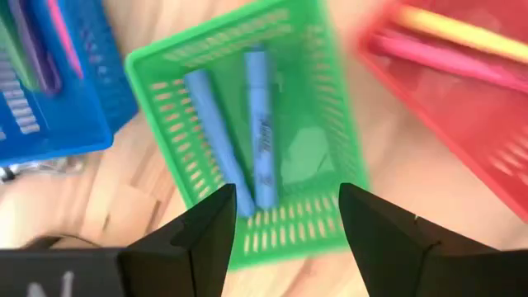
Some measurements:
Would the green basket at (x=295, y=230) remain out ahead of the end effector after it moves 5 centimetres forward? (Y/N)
Y

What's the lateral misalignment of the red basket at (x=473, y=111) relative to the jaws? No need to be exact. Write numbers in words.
right by fourteen centimetres

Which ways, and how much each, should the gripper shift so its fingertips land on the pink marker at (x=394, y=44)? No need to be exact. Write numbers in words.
right by seven centimetres, up by six centimetres and forward by eight centimetres

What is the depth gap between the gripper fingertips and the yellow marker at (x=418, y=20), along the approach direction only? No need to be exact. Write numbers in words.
eight centimetres

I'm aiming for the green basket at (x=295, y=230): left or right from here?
right

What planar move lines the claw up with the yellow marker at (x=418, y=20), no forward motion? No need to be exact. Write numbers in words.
right by eight centimetres and up by seven centimetres

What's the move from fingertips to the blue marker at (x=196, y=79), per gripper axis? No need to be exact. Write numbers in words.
left by six centimetres, up by four centimetres and forward by ten centimetres

